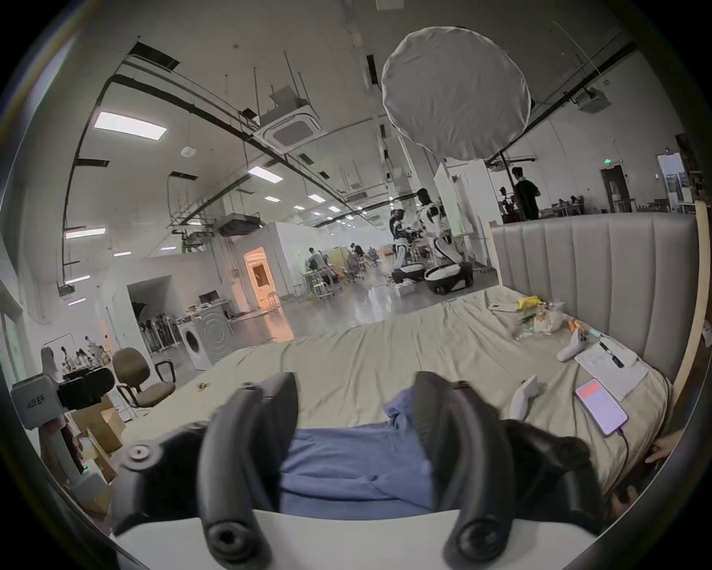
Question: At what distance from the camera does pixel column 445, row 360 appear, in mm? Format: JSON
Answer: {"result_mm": 631}

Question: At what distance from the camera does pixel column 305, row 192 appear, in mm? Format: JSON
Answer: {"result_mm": 7841}

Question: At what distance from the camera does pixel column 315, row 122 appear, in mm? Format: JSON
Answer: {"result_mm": 2819}

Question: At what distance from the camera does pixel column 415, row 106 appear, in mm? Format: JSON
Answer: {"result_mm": 876}

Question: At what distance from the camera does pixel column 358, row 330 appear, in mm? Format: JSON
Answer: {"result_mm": 1182}

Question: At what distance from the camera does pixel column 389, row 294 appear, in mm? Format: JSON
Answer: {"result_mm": 4034}

